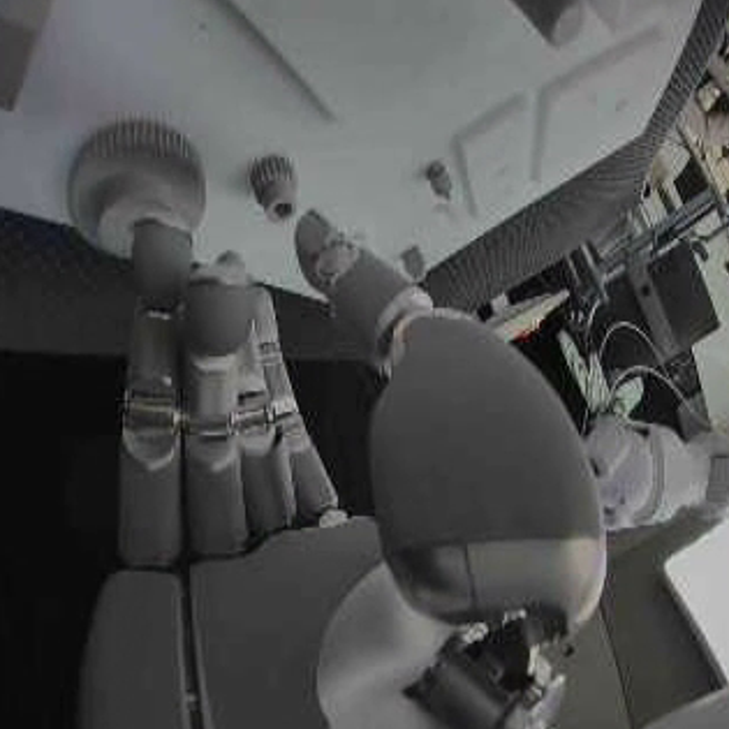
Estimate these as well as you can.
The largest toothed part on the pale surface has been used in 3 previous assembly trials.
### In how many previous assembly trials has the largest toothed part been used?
The largest toothed part has been used in 3 previous assembly trials.

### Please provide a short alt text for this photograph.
A grey robotic hand reaches towards toothed parts resting on a pale surface.

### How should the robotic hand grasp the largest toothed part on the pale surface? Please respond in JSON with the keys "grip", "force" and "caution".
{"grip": "Pinch opposite sides of the part between the thumb and fingers", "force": "gentle but firm", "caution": "Avoid knocking the smaller parts nearby and avoid scraping the teeth"}

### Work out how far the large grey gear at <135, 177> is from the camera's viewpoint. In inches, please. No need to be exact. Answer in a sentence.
It's about 3 inches away.

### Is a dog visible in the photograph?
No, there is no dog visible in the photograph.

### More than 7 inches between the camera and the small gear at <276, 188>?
no

